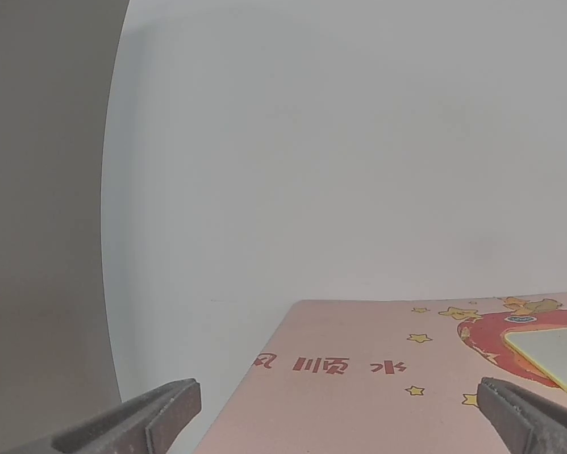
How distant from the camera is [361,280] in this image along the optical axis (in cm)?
66.6

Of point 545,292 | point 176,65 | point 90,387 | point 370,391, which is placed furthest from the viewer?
point 176,65

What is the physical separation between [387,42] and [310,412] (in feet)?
2.619

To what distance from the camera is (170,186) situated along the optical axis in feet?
2.475

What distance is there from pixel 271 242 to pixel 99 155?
418 millimetres

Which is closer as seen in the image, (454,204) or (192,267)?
(454,204)

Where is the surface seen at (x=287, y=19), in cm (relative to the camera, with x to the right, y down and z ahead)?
(-0.4, -55.0, 70.7)

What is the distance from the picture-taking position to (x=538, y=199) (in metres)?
0.585

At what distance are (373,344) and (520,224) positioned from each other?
0.518m

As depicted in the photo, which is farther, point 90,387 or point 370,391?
point 90,387

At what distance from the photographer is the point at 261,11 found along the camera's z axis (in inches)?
28.38

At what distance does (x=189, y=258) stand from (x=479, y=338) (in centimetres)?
65.2

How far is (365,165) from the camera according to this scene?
0.669 metres

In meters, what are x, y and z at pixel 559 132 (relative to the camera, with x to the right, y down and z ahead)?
(0.717, -0.266, 0.572)

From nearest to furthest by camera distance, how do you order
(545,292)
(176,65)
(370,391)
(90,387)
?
(370,391) → (90,387) → (545,292) → (176,65)

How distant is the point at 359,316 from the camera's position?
547mm

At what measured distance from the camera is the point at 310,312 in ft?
1.924

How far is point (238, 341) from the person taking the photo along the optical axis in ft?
2.349

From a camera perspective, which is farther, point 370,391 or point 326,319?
point 326,319

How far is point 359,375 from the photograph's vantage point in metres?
0.316

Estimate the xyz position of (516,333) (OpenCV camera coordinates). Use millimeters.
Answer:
(355, 165, 360)

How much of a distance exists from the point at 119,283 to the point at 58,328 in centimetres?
34.5

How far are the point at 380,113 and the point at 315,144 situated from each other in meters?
0.173
